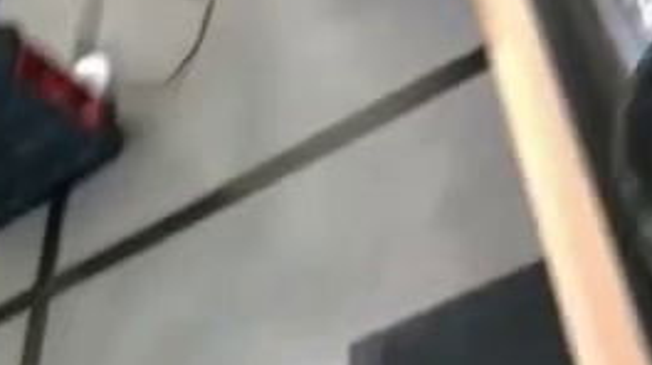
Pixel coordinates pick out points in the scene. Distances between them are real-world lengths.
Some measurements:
As the crow flies, the spot at pixel (70, 6) to the spot at pixel (450, 252) is 1.98 m.
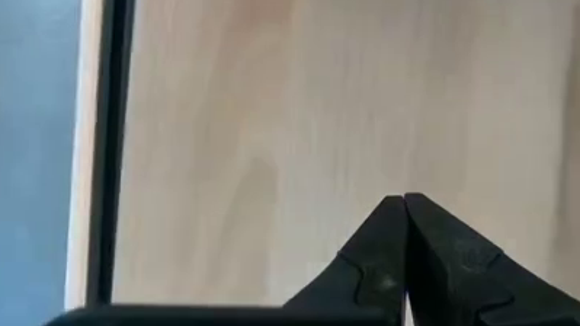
As the crow flies, the spot at pixel (305, 105) to the spot at pixel (544, 137) is 0.11 m.
